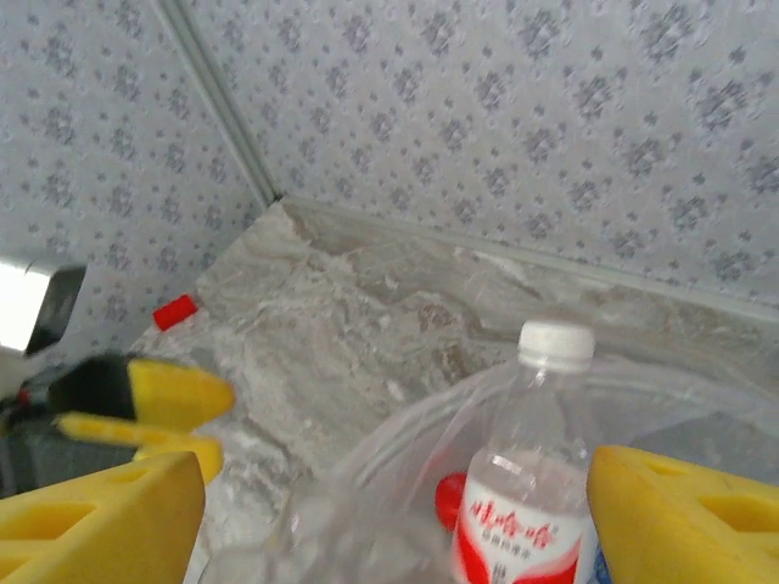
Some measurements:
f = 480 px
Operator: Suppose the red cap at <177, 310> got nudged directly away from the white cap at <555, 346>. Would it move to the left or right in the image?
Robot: left
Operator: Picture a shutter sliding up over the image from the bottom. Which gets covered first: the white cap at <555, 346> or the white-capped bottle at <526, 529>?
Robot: the white-capped bottle
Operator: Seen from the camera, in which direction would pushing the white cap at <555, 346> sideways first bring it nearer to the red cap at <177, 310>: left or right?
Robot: left
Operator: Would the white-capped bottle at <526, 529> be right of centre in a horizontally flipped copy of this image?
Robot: no
